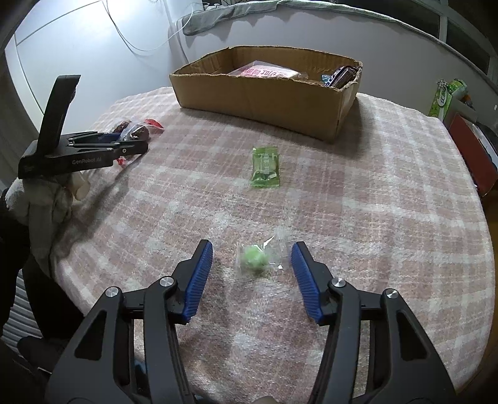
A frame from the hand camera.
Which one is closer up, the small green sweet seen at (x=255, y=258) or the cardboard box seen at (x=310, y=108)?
the small green sweet

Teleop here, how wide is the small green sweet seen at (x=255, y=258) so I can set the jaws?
1.6 cm

